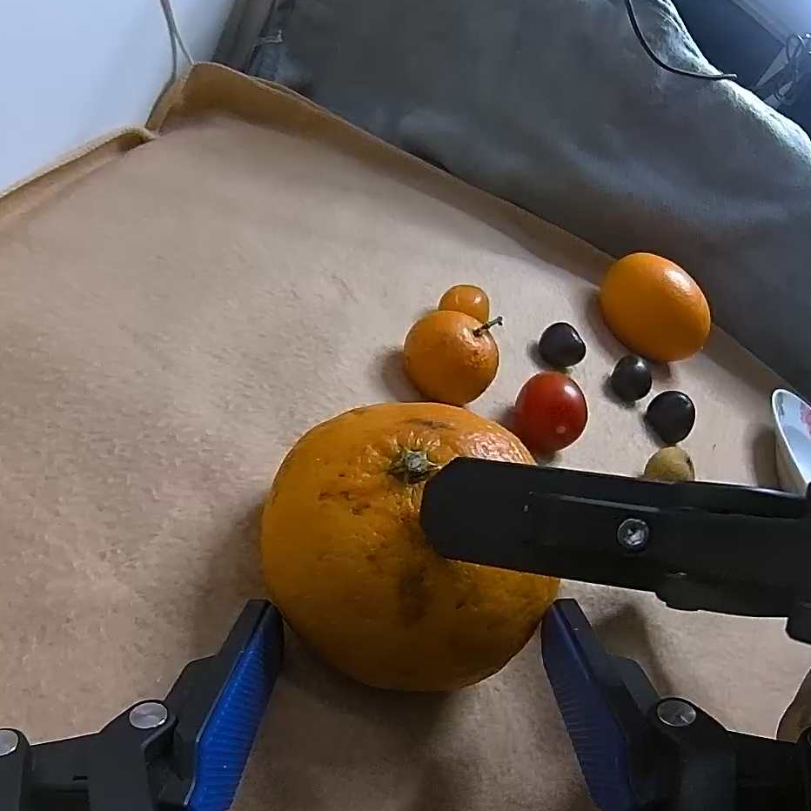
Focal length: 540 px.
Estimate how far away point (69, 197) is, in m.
0.185
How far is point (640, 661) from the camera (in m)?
0.169
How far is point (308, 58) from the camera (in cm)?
27.8
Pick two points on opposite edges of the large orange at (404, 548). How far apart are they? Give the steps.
Real size ≈ 6.6 cm
Edges: (375, 405), (434, 689)
Apparent size = √((434 − 375)² + (689 − 405)²) = 290 px
